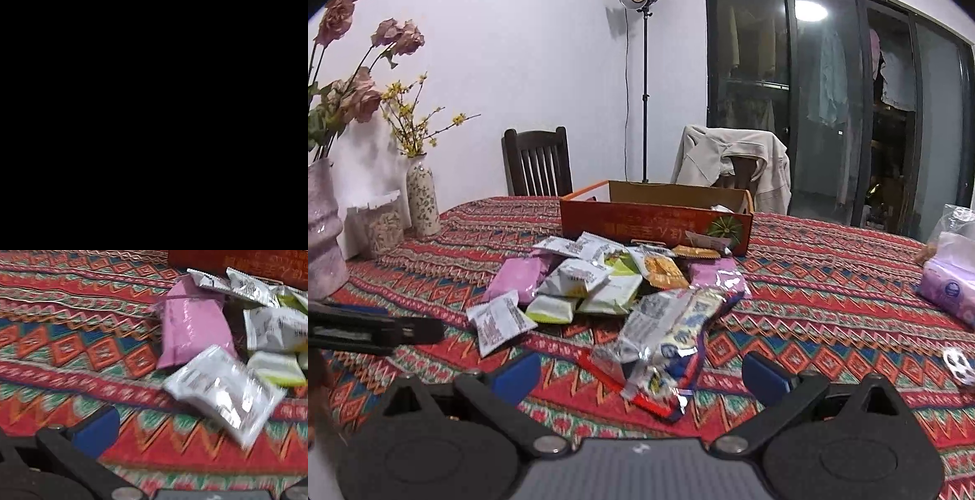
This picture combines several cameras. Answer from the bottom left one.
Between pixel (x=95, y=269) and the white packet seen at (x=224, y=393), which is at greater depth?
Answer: Pixel (x=95, y=269) is further.
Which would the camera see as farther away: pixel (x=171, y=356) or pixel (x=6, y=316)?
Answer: Pixel (x=6, y=316), I'd say.
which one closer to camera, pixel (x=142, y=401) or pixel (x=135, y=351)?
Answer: Pixel (x=142, y=401), it seems.
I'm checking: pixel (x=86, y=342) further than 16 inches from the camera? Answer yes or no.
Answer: No
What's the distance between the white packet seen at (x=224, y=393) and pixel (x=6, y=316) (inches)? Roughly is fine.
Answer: Around 9 inches, point to point.
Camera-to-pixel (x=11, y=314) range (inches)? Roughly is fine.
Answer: Close to 11 inches.
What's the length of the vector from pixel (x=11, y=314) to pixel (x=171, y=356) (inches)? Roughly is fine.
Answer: The distance is about 7 inches.
